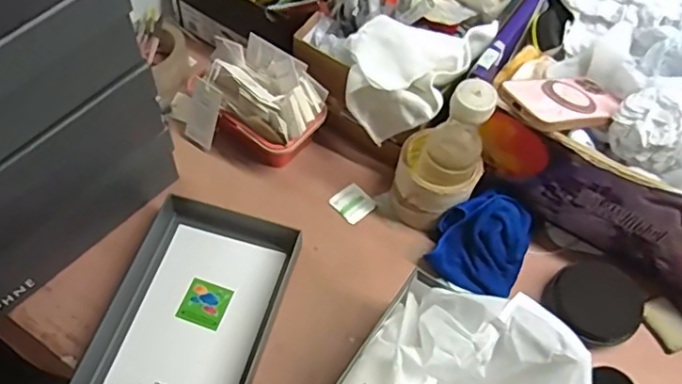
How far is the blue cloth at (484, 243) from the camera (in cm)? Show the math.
Opposite edges: (503, 193), (461, 289)
Actual size: about 11.7 cm
Size in pixels = sqrt((503 - 461)^2 + (289 - 193)^2) = 105 px
Focal length: about 560 px
Distance from the camera = focal length * actual size / size in pixels = 560 * 11.7 / 105 = 62.4 cm
